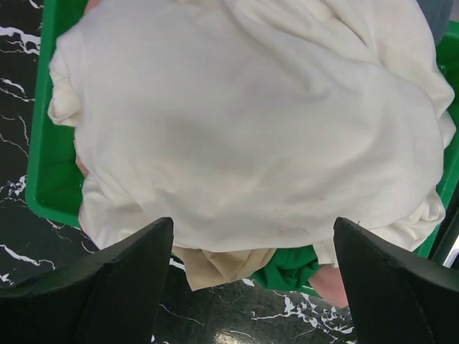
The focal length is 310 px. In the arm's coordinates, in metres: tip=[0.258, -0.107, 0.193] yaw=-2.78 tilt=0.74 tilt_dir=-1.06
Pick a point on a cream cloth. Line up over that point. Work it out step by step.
Cream cloth: at (251, 117)
Where the gripper would land: (263, 204)
Offset right in the image ≈ -0.007 m
Offset up in the image ≈ 0.055 m
Image right, in the arm's axes = (cos(yaw), sin(yaw)) = (cos(-2.78), sin(-2.78)) = (-0.935, -0.354)
Image up, in the arm's axes = (-sin(yaw), cos(yaw)) = (0.354, -0.935)
Move = offset right × image right + offset up × image up = -0.007 × (-0.935, -0.354) + 0.055 × (0.354, -0.935) = (0.026, -0.049) m
New position = tip + move = (0.258, -0.107) + (0.026, -0.049) = (0.284, -0.156) m
Length of the move = √(0.026² + (-0.049)²) = 0.055 m
Already lined up (within 0.02 m)? 0.055 ≥ 0.02, so no
